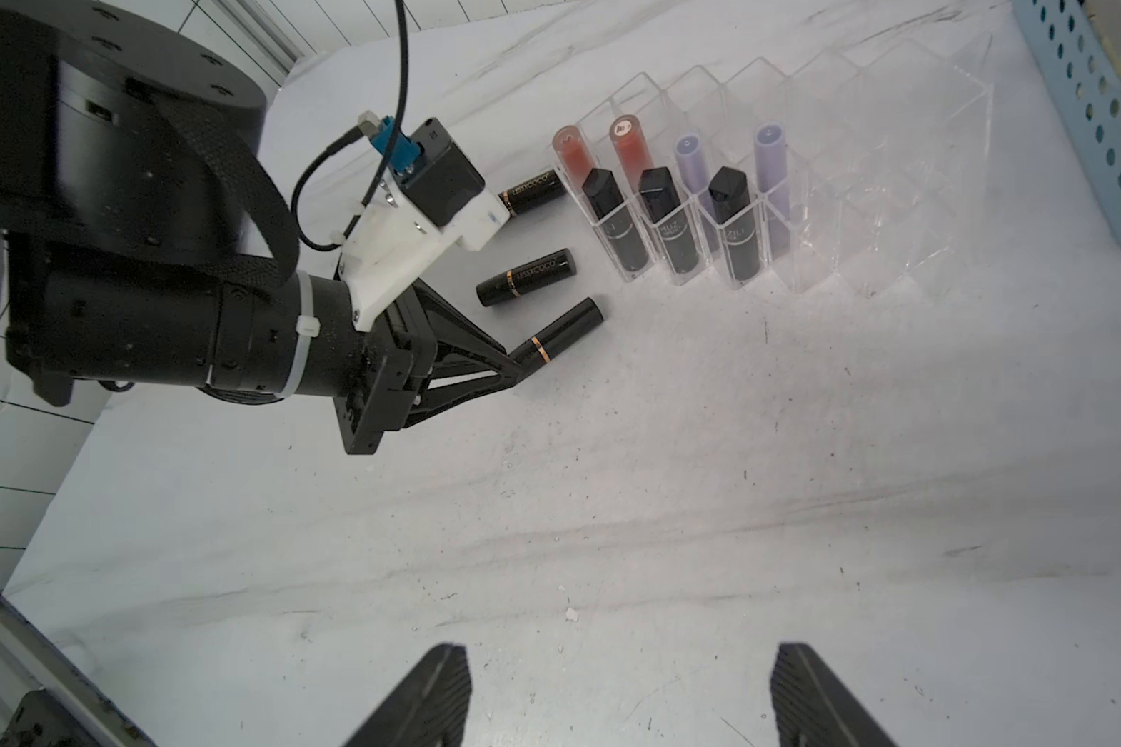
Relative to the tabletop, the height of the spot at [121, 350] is 197 mm.
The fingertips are 183 mm off the tabletop.
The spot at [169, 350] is 187 mm above the tabletop.
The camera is 284 mm above the tabletop.
